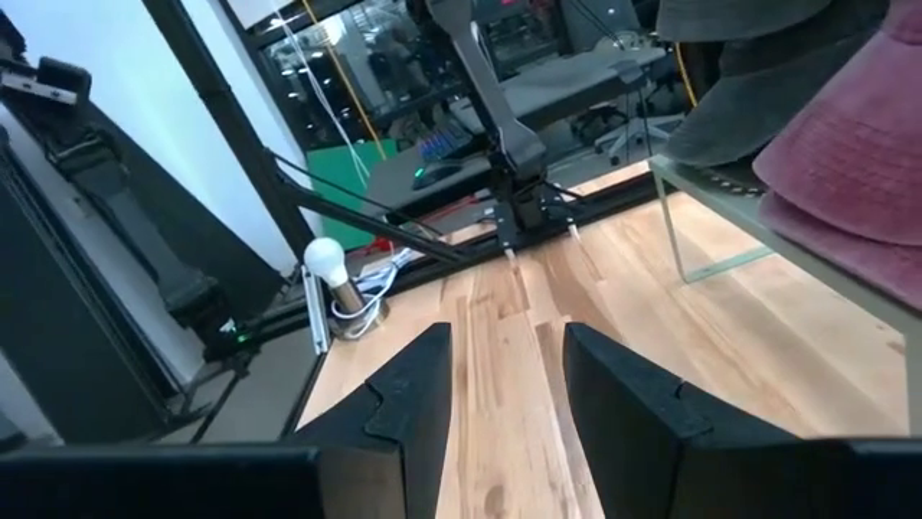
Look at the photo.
What's the lateral misalignment of the maroon hat at (885, 264) relative to the jaws (m)? No need to be exact. Digits only. Count right as positive. -> +0.16
How do I get my jaws over to the grey hat at (738, 22)? Need all three directions. Report lengths in m. No need to be exact. Digits only. Count right and down and forward as positive. -> [+0.17, -0.10, +0.25]
How far forward of the tool tip is the maroon hat at (885, 264), along the tool axis (m)? No need to be exact. Digits only. -> 0.09
